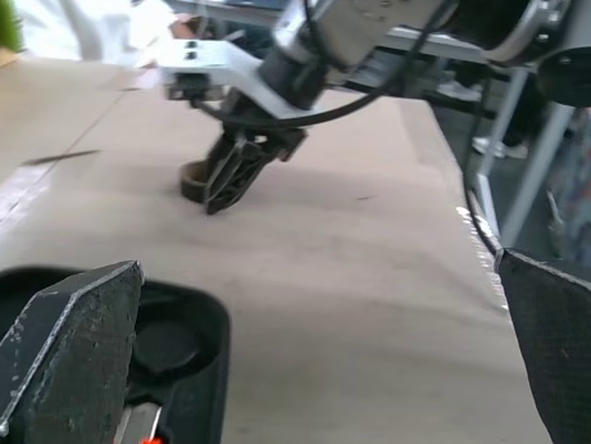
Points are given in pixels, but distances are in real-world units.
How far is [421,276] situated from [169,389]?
203mm

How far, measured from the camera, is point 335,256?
0.372m

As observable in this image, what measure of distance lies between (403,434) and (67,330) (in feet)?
0.712

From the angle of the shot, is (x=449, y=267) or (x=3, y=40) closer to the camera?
(x=449, y=267)

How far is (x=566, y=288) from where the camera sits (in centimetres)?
8.0

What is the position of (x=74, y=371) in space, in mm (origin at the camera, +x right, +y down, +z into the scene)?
(-30, 21, 68)

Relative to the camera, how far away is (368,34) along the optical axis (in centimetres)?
31.2

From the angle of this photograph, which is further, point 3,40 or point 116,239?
point 3,40

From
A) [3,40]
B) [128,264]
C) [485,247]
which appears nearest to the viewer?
[128,264]

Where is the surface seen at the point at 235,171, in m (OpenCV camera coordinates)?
(-0.043, -0.037, 0.367)

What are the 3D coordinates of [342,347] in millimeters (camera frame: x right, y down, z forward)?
(28, 73, 293)

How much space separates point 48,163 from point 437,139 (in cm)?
41.7

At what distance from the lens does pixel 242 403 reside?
0.250 metres

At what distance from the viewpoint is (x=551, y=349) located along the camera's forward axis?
3.25 inches

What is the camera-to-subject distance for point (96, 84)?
627mm

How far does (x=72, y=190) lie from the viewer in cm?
40.7

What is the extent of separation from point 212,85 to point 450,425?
24.1 centimetres

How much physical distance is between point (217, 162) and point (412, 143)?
281 millimetres

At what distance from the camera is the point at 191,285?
0.324 metres

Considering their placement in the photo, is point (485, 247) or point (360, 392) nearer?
point (360, 392)

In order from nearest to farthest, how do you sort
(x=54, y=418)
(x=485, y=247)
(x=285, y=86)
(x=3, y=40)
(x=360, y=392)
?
(x=54, y=418) < (x=360, y=392) < (x=285, y=86) < (x=485, y=247) < (x=3, y=40)

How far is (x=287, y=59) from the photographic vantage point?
0.328 meters

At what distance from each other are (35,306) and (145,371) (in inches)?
7.23
